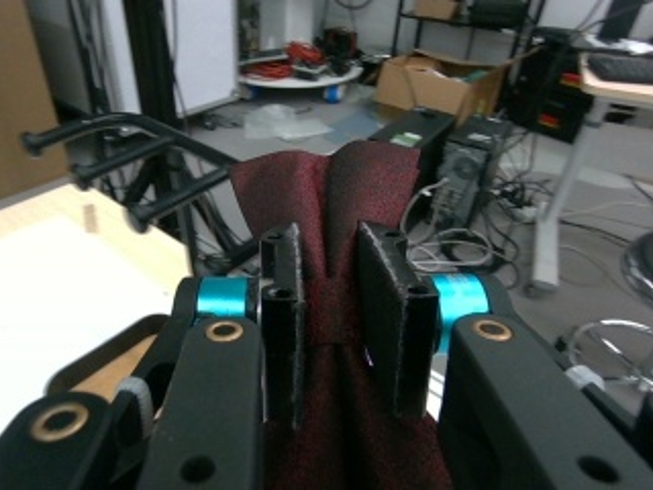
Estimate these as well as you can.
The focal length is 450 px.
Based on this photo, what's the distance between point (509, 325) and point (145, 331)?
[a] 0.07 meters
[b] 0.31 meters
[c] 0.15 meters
[b] 0.31 meters

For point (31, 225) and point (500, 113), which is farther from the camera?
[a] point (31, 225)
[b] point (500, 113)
[b] point (500, 113)

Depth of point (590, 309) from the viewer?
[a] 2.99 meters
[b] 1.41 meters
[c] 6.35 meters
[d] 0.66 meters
[b] 1.41 meters

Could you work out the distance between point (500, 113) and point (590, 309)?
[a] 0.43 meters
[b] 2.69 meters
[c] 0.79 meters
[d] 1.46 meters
[d] 1.46 meters

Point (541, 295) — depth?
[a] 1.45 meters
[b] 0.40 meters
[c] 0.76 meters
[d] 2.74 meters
[a] 1.45 meters

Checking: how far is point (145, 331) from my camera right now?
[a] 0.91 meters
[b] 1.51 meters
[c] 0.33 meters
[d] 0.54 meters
[c] 0.33 meters

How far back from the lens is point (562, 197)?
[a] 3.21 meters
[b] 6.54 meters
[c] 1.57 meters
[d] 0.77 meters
[c] 1.57 meters

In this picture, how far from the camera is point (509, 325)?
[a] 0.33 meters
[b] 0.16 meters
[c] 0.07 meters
[c] 0.07 meters

